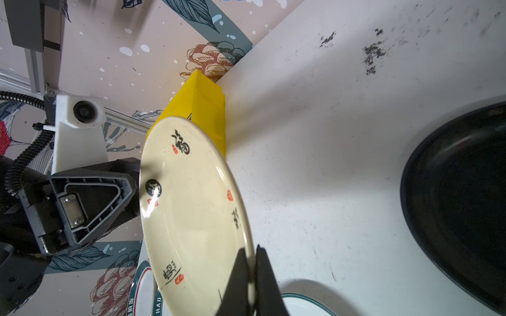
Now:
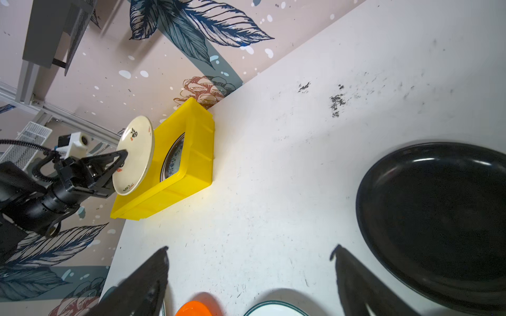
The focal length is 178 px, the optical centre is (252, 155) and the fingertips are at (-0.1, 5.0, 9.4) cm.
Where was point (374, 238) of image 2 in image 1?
[425, 231]
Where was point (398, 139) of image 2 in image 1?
[469, 96]
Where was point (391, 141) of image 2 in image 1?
[457, 100]
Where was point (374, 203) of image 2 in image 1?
[429, 186]
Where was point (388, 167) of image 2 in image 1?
[455, 136]
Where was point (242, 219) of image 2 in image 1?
[258, 202]
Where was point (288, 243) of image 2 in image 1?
[311, 230]
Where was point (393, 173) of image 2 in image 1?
[464, 144]
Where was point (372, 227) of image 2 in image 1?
[423, 217]
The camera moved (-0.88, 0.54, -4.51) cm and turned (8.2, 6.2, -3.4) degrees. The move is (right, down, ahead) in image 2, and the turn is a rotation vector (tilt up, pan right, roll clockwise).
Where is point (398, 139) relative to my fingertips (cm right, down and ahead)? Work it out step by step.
In image 1: (469, 96)
Lens distortion: small
With the camera's turn undone = (469, 96) rotated by (-8.2, -6.2, 3.4) degrees = (423, 139)
Shift in x = 423 - 398 = 25 px
Pixels from centre = 423 - 252 = 171 px
Depth = (focal length × move right - pixels from centre × move ahead) / shift = (178 × (-0.88) - 171 × (-4.51)) / 25 = (-156.64 - (-771.21)) / 25 = 614.57 / 25 = 24.6 cm
Right of the camera ≈ 20.3 cm
Down from the camera ≈ -2.0 cm
Offset = (right, down, depth) - fingertips = (20.3, -2.0, 24.6) - (-0.1, 5.0, 9.4) = (20.4, -7.0, 15.2) cm
Would closing now pinch that exact spot? no
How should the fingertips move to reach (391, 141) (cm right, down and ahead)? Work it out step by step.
In image 1: (457, 100)
Lens distortion: small
With the camera's turn undone = (457, 100) rotated by (-8.2, -6.2, 3.4) degrees = (414, 141)
Shift in x = 414 - 391 = 23 px
Pixels from centre = 414 - 252 = 162 px
Depth = (focal length × move right - pixels from centre × move ahead) / shift = (178 × (-0.88) - 162 × (-4.51)) / 23 = (-156.64 - (-730.62)) / 23 = 573.98 / 23 = 25.0 cm
Right of the camera ≈ 19.6 cm
Down from the camera ≈ -1.8 cm
Offset = (right, down, depth) - fingertips = (19.6, -1.8, 25.0) - (-0.1, 5.0, 9.4) = (19.7, -6.8, 15.6) cm
Would closing now pinch that exact spot? no
